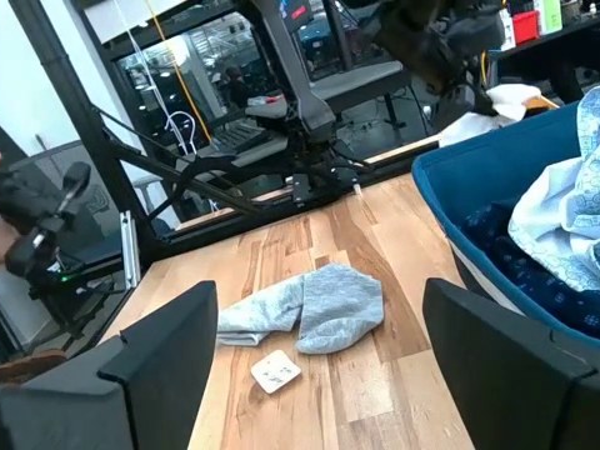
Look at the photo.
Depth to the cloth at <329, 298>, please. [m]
0.418 m
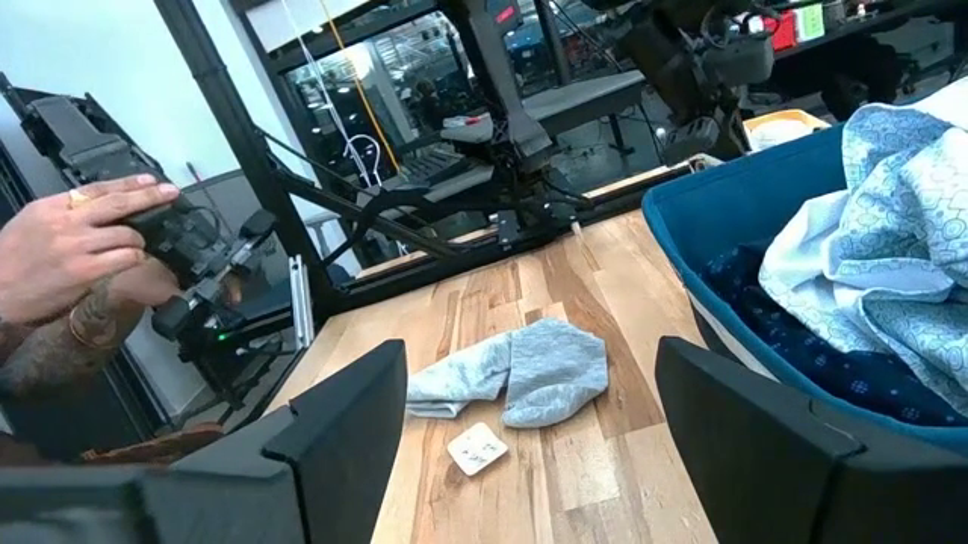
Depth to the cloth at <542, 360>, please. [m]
0.418 m
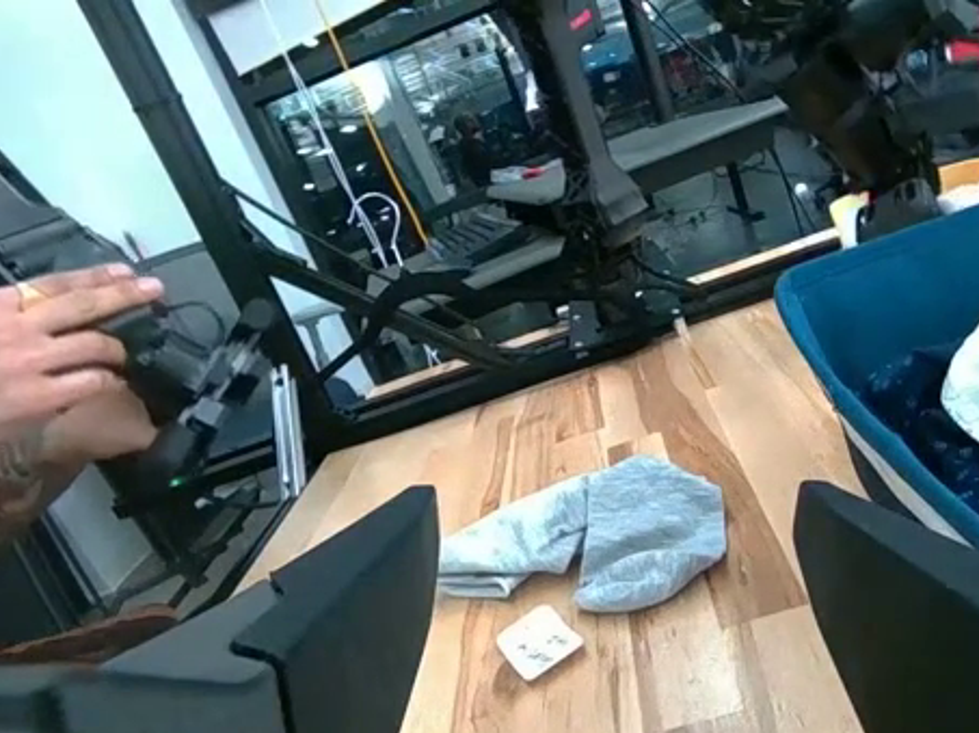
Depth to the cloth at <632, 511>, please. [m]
0.422 m
